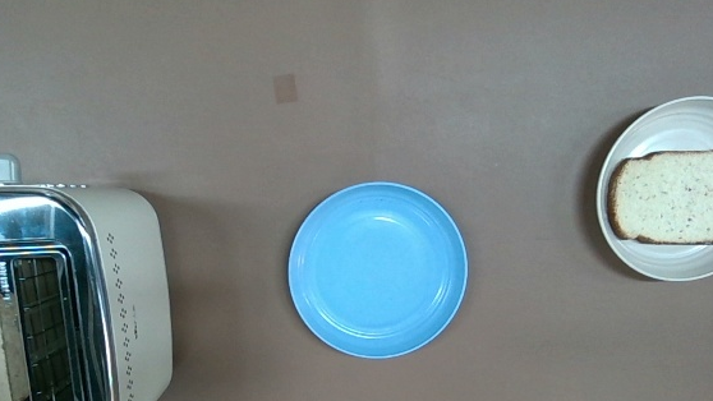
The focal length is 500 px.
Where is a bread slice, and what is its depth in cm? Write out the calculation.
Location: (663, 192)
Opposite edges: (663, 152), (663, 243)
Apparent span = 243 - 152 = 91 px
True span ≈ 10.0 cm
Distance from the camera = focal length * true span / apparent span = 500 * 10.0 / 91 = 54.9 cm
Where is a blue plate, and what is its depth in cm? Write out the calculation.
Location: (377, 264)
Opposite edges: (289, 270), (467, 270)
Apparent span = 467 - 289 = 178 px
True span ≈ 20.0 cm
Distance from the camera = focal length * true span / apparent span = 500 * 20.0 / 178 = 56.2 cm
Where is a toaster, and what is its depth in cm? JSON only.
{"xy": [70, 254], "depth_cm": 39.0}
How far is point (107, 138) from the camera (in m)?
0.55
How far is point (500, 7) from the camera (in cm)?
52.8
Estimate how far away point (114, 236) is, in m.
0.43
